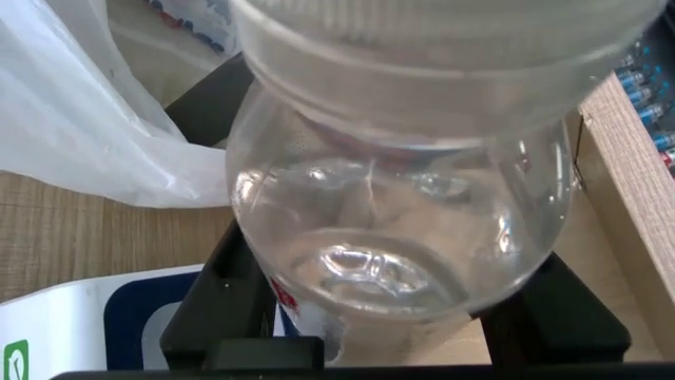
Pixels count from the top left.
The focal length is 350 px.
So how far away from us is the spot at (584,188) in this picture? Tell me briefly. About 26.4 cm.
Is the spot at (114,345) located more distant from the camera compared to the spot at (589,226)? no
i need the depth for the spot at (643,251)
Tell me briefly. 21.8 cm.
